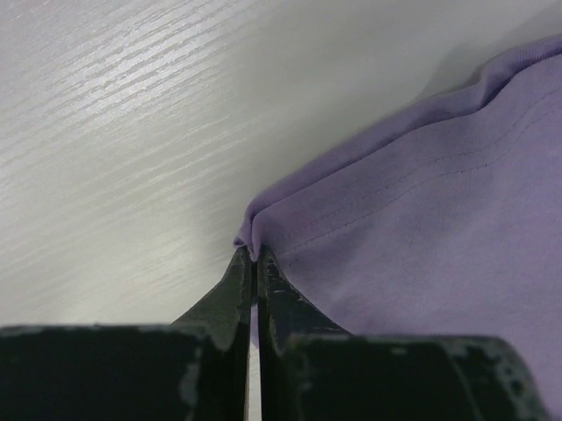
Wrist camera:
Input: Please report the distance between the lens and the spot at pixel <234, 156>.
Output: 13.6 centimeters.
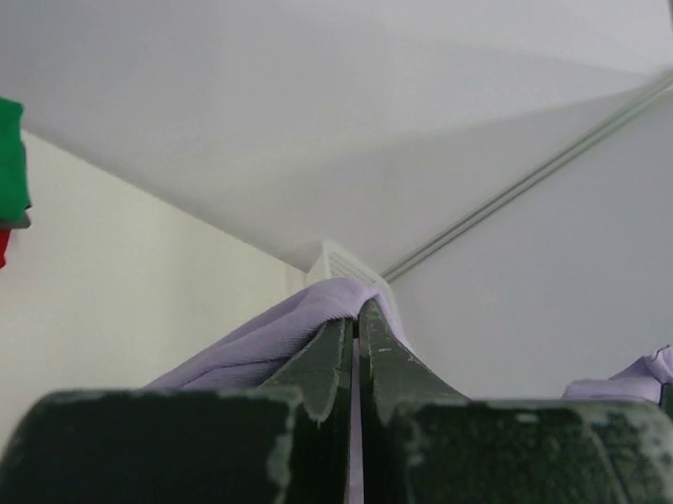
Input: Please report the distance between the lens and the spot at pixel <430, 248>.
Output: 119.8 centimeters.
